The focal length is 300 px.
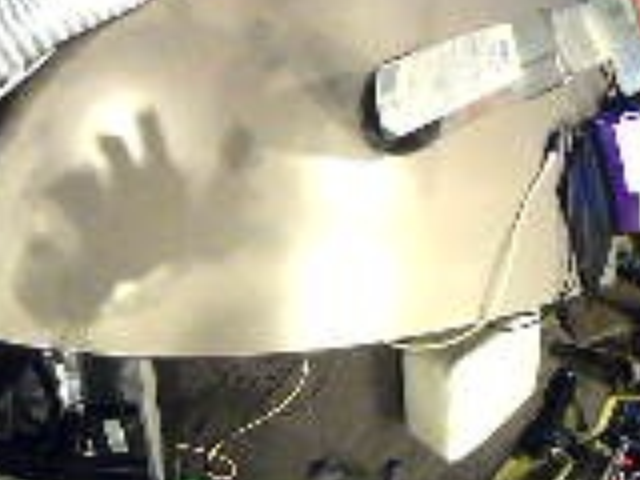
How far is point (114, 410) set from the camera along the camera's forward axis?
1.549 feet

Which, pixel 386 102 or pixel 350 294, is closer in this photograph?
pixel 386 102

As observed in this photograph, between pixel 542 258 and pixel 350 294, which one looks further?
pixel 542 258

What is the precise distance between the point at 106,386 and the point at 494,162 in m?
0.75

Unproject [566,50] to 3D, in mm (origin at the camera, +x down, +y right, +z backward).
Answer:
(-91, 122, -102)

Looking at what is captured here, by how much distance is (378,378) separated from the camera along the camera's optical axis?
3.904ft

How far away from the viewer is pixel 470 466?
62.70 inches

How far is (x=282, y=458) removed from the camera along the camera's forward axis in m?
1.03

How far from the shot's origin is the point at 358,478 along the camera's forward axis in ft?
3.92

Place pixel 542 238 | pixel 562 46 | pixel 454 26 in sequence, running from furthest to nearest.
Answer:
pixel 542 238 → pixel 454 26 → pixel 562 46

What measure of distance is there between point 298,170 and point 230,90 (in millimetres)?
83

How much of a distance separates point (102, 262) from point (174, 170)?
0.08 m

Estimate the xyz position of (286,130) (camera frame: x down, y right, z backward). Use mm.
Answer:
(-88, -28, -232)

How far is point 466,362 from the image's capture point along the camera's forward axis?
904 mm

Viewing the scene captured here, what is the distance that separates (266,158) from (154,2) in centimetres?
16.1

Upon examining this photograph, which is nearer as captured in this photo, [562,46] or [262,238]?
[562,46]

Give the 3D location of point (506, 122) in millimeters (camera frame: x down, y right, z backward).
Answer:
(-164, 264, -364)

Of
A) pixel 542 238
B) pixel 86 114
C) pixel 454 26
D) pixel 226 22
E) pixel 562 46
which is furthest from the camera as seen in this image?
pixel 542 238

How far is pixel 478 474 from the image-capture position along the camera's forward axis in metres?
1.66

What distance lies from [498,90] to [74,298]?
0.30 metres

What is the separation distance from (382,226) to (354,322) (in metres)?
0.09

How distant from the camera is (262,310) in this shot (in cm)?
23.4

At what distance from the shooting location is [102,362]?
0.47 meters
